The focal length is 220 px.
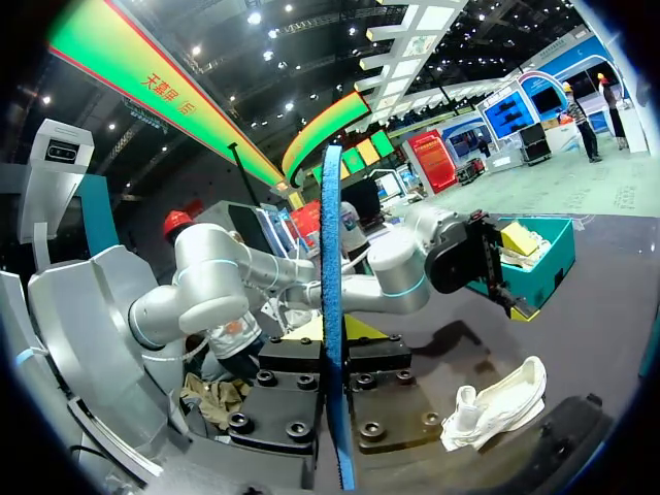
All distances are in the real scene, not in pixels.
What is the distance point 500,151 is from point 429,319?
23.892 feet

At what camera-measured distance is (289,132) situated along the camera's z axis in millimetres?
7508

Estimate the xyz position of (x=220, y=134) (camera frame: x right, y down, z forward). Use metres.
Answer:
(-3.551, -3.195, 5.576)

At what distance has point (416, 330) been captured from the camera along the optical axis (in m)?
0.63

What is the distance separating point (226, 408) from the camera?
1062mm

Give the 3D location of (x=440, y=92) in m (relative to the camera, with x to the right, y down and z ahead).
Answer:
(4.428, -6.051, 6.834)

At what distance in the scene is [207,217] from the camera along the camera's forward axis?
15.415 ft

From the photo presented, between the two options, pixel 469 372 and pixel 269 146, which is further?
pixel 269 146

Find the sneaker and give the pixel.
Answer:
[497,405]

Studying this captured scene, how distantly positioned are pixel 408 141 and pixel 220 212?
665.2cm

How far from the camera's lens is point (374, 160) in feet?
25.55

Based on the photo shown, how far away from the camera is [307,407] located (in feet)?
0.18

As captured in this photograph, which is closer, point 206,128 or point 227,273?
point 227,273

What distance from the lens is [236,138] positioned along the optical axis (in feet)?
19.80

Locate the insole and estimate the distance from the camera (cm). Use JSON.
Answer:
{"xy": [332, 259], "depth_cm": 9.0}

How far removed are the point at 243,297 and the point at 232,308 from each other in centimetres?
3.3

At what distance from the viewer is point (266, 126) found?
6691 millimetres

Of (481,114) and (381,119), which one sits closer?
(481,114)

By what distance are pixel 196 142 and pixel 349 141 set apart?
18.381 ft
